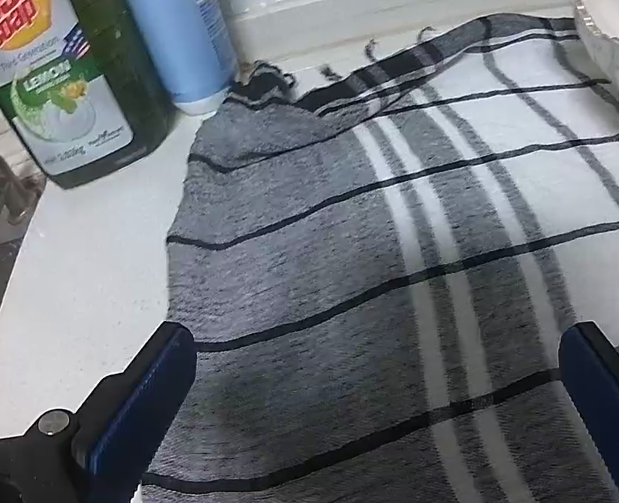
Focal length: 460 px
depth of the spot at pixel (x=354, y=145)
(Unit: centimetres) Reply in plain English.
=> Depth: 26.5 cm.
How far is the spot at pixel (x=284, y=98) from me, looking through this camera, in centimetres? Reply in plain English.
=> About 27.1 cm.
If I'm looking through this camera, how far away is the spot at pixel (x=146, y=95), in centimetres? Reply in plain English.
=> Maybe 29.6 cm.
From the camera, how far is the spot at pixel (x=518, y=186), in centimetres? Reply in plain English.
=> Looks like 21.5 cm.
